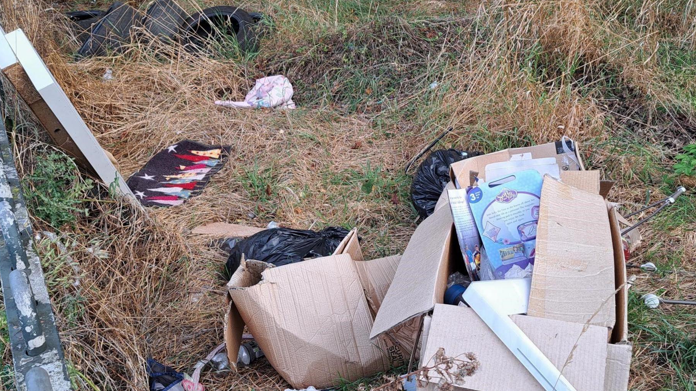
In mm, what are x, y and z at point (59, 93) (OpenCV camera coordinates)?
(-1384, -488, 2888)

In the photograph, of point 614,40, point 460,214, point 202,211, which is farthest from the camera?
point 614,40

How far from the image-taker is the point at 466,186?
2472 mm

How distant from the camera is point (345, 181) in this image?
3.61m

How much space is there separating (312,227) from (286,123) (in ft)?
4.28

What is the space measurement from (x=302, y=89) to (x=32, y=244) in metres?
3.24

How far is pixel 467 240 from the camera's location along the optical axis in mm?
2229

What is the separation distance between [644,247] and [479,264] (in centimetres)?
118

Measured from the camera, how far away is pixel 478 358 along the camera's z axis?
5.36ft

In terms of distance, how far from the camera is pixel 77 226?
2.58 meters

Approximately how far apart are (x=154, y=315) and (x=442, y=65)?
285cm

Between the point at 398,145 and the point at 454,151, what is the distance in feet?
2.10

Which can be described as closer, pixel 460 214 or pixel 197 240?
pixel 460 214

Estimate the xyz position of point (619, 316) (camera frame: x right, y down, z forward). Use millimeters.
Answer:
(867, 387, 1790)

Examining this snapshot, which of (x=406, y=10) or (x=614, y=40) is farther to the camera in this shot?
(x=406, y=10)

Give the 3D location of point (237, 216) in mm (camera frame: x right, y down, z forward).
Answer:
(-642, 123, 3413)

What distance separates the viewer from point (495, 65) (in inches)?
155

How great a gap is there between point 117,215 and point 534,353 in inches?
77.5

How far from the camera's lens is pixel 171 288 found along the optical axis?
2.70 m

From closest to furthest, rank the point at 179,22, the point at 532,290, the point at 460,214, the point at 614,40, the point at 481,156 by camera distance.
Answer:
1. the point at 532,290
2. the point at 460,214
3. the point at 481,156
4. the point at 614,40
5. the point at 179,22

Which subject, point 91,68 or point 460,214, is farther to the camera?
point 91,68

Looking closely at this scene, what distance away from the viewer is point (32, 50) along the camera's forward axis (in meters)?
2.99

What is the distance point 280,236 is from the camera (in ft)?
9.23
